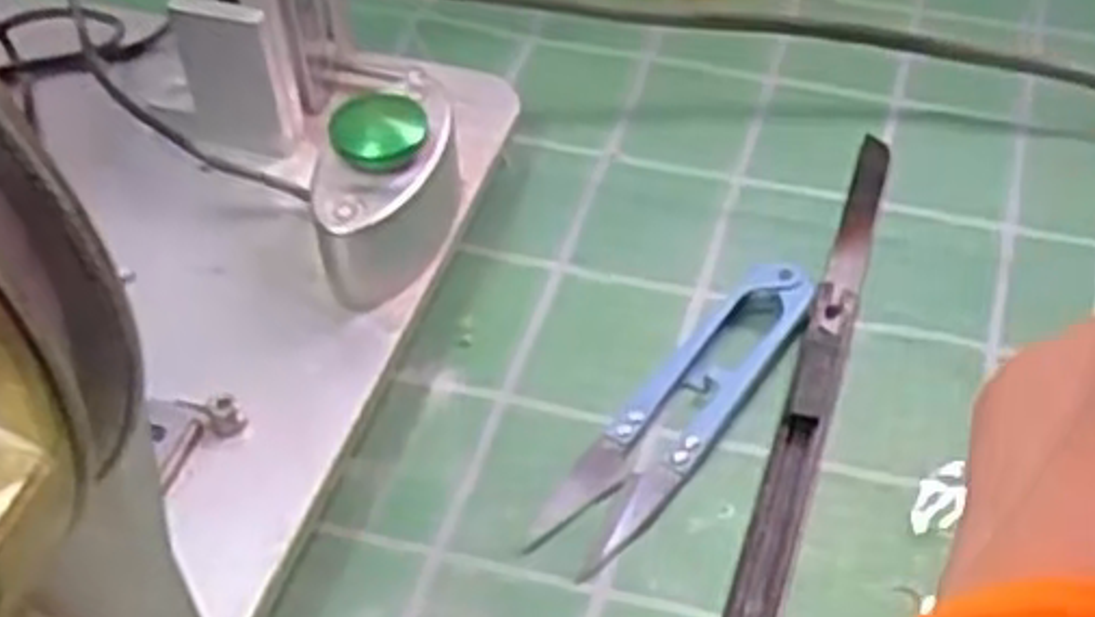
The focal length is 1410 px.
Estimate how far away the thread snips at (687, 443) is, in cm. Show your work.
Opposite edges: (774, 266), (524, 556)
Real size ≈ 9.3 cm
Apparent size = √((774 - 524)² + (556 - 266)²) = 383 px
Distance from the camera = focal length · real size / apparent size = 1410 · 9.3 / 383 = 34.2 cm
